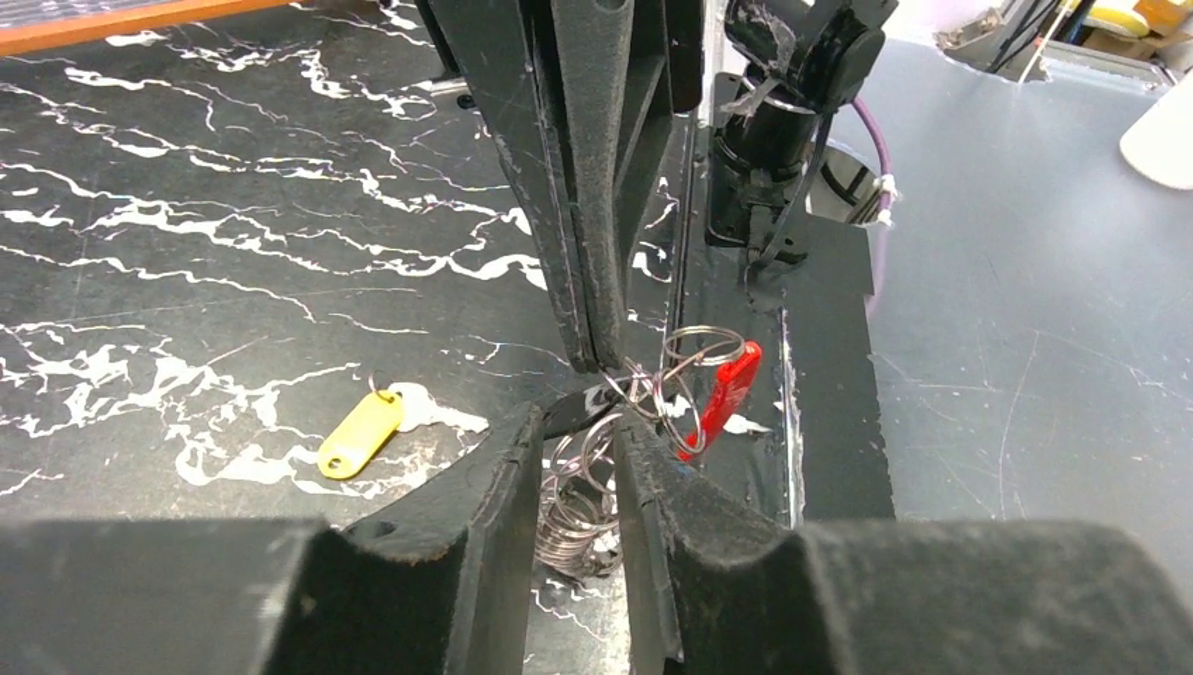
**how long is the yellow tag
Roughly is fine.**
About 0.05 m

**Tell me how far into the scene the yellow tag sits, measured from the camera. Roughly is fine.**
About 0.29 m

